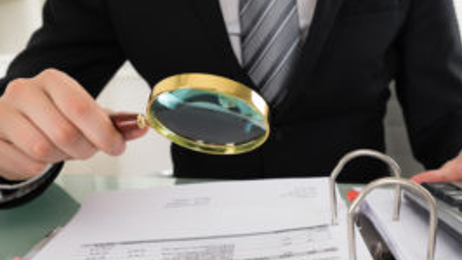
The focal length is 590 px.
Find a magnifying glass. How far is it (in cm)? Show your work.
Location: (204, 115)
Edges: (112, 115), (268, 120)
Apparent size = sqrt((268 - 112)^2 + (120 - 115)^2) = 156 px
Actual size: about 12.4 cm
Distance from the camera = focal length * actual size / apparent size = 590 * 12.4 / 156 = 46.9 cm
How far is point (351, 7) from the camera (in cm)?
94.0
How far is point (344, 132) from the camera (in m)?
0.975
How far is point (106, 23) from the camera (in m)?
1.011
